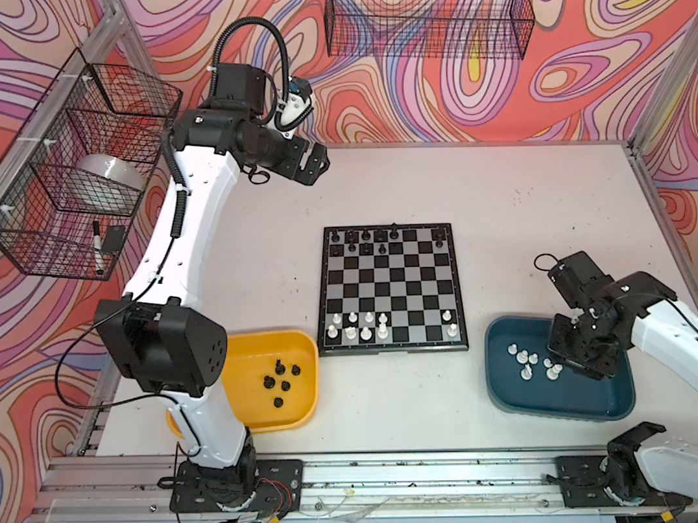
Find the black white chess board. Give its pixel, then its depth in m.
(385, 288), 0.956 m
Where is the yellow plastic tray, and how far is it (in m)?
(272, 378), 0.850 m
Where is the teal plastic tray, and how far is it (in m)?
(521, 382), 0.857 m
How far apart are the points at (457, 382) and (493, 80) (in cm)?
68.6
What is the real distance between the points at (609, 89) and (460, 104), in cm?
36.2
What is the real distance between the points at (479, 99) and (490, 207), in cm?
27.4
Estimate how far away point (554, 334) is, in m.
0.736
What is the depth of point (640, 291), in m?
0.582
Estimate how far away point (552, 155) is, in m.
1.274
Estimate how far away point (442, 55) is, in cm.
110.0
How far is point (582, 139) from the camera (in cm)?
128.4
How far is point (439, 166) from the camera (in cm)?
127.5
